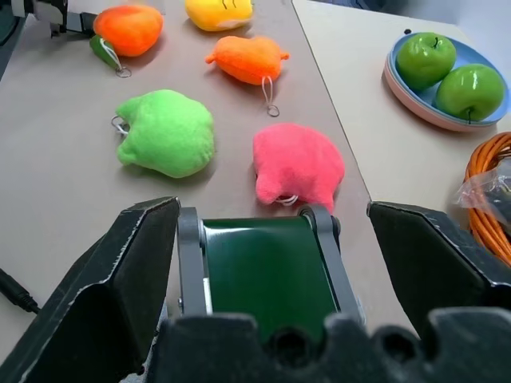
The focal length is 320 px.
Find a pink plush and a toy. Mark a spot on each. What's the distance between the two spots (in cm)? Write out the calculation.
Pink plush: pixel (297, 161), depth ≈ 28.2 cm
Toy: pixel (169, 137), depth ≈ 27.0 cm
Gap across the image ≈ 11.3 cm
Depth gap = 28.2 - 27.0 = 1.2 cm
Straight-line distance = √(gap across the image² + depth gap²) = √(11.3² + 1.2²) = 11.4 cm
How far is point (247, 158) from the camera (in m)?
0.328
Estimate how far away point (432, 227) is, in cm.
7.0
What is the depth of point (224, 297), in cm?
18.3
